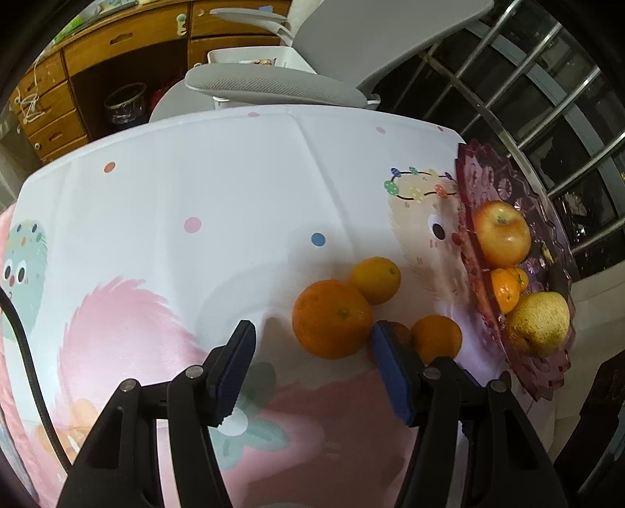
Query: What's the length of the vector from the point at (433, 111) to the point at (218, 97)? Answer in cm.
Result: 54.7 cm.
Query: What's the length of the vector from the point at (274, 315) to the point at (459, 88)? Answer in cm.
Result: 62.7 cm.
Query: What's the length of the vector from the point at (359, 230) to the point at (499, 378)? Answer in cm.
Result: 22.2 cm.
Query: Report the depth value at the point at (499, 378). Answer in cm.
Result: 17.8 cm.
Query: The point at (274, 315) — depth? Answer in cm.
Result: 14.6 cm.
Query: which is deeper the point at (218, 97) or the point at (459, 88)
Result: The point at (459, 88).
